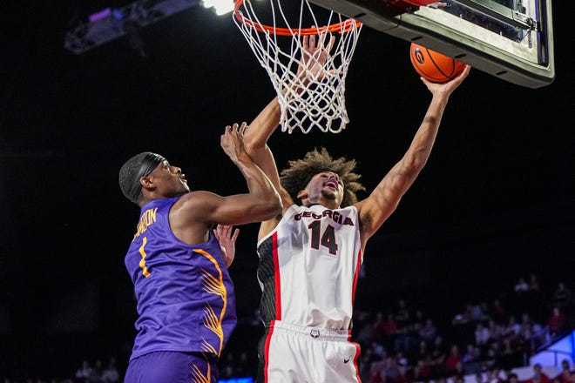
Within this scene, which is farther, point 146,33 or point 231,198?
point 146,33

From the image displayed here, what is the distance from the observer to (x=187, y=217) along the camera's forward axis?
11.3 feet

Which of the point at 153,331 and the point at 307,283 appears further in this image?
the point at 307,283

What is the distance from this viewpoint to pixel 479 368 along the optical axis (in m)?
11.9

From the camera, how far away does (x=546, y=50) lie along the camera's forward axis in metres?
4.08

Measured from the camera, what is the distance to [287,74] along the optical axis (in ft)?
13.9

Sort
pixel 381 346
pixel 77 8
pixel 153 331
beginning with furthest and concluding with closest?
pixel 381 346 → pixel 77 8 → pixel 153 331

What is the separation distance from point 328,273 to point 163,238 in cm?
96

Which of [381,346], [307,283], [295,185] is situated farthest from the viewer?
[381,346]

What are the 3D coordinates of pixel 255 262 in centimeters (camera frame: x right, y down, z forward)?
(-81, 181, 1975)

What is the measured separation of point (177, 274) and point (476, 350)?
34.5 feet

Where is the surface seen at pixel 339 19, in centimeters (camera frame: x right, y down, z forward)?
(32, -107, 483)

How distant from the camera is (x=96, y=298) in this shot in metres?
19.2

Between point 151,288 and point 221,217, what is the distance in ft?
1.46

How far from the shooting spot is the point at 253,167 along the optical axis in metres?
3.59

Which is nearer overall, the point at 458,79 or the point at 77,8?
the point at 458,79

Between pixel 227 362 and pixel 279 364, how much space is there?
1225 cm

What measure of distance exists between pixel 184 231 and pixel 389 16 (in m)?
1.31

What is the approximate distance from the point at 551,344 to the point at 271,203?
32.3ft

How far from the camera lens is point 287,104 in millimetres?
4086

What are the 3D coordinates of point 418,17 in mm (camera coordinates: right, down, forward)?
(589, -781, 3480)

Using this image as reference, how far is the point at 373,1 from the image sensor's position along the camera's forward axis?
10.9 feet

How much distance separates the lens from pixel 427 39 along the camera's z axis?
355 cm
